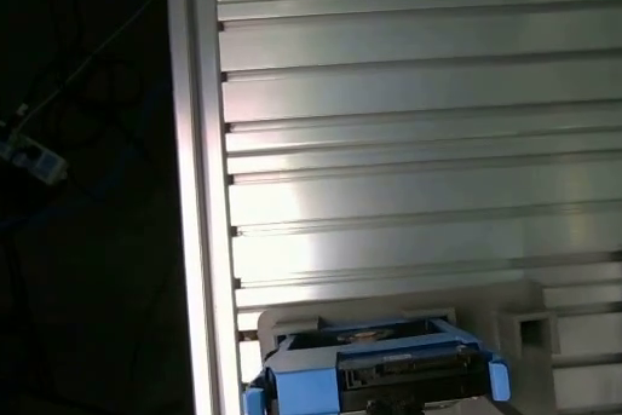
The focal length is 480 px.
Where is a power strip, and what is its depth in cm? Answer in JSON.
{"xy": [22, 151], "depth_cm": 112.8}
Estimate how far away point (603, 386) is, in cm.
36.8
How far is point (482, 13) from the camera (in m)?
0.370
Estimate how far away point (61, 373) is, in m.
1.137
